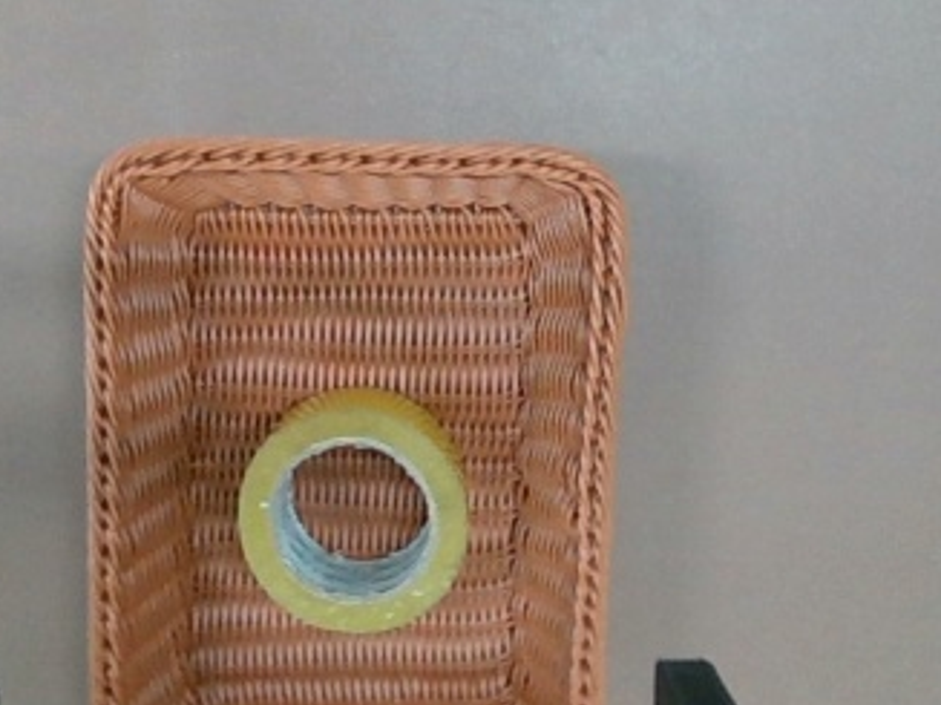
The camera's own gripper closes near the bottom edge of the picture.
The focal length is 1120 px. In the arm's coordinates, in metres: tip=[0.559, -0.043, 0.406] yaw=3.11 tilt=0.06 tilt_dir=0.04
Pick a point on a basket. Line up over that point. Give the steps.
Basket: at (263, 274)
Spot straight below the gripper: (419, 300)
Offset right in the image ≈ -0.078 m
Offset up in the image ≈ 0.014 m
Image right, in the arm's axes = (cos(yaw), sin(yaw)) = (cos(3.11), sin(3.11)) = (-1.000, 0.032)
Image up, in the arm's axes = (-sin(yaw), cos(yaw)) = (-0.032, -1.000)
Move = offset right * image right + offset up * image up = -0.078 * (-1.000, 0.032) + 0.014 * (-0.032, -1.000) = (0.078, -0.016) m
Goal = tip + move = (0.559, -0.043) + (0.078, -0.016) = (0.637, -0.059) m
Distance to move = sqrt(0.078^2 + (-0.016)^2) = 0.080 m
Lined up already (within 0.02 m)? 0.080 >= 0.02, so no
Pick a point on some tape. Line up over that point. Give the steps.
Tape: at (332, 591)
Spot straight below the gripper: (419, 300)
Offset right in the image ≈ -0.042 m
Offset up in the image ≈ -0.138 m
Image right, in the arm's axes = (cos(yaw), sin(yaw)) = (cos(3.11), sin(3.11)) = (-1.000, 0.032)
Image up, in the arm's axes = (-sin(yaw), cos(yaw)) = (-0.032, -1.000)
Move = offset right * image right + offset up * image up = -0.042 * (-1.000, 0.032) + (-0.138) * (-0.032, -1.000) = (0.046, 0.137) m
Goal = tip + move = (0.559, -0.043) + (0.046, 0.137) = (0.605, 0.094) m
Distance to move = sqrt(0.046^2 + 0.137^2) = 0.145 m
Lined up already (within 0.02 m)? 0.145 >= 0.02, so no
